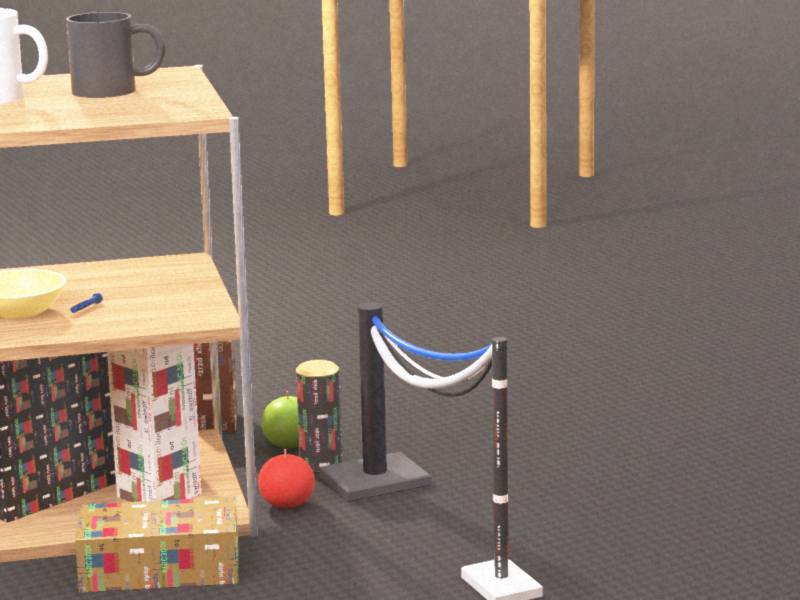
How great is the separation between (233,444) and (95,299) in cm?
35.4

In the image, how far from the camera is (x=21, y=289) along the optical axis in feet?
7.92

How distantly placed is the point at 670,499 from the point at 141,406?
638 mm

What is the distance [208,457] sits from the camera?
2577 millimetres

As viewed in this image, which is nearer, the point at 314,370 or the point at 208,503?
the point at 208,503

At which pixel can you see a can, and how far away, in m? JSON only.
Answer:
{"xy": [319, 413], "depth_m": 2.528}

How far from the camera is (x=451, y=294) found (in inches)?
128.38

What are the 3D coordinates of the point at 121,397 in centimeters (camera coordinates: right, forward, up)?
(-32.7, 240.7, -11.4)

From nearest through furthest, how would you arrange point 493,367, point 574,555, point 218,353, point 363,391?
point 493,367, point 574,555, point 363,391, point 218,353

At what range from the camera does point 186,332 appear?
90.27 inches

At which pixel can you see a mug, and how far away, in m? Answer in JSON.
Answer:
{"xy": [12, 56], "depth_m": 2.339}

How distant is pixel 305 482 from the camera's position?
2429mm

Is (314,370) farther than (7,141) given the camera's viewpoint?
Yes

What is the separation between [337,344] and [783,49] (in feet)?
8.20

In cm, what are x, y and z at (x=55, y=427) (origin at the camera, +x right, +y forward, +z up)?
(-40.6, 241.6, -15.0)

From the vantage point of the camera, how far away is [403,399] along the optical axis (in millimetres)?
2804

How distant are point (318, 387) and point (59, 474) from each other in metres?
0.33

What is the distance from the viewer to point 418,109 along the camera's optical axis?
4.60 m

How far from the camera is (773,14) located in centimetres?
568.9
